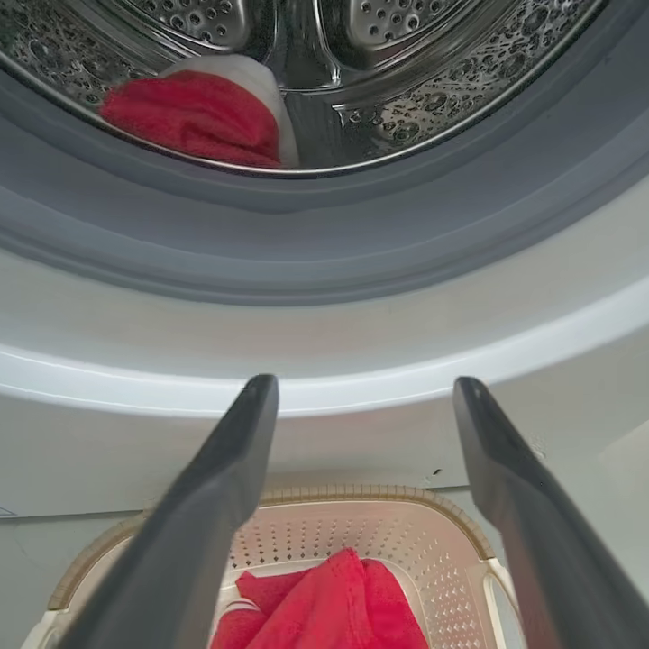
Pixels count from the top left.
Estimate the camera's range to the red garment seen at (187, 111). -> approximately 18.1 cm
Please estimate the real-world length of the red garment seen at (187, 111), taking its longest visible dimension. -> approximately 7.1 cm
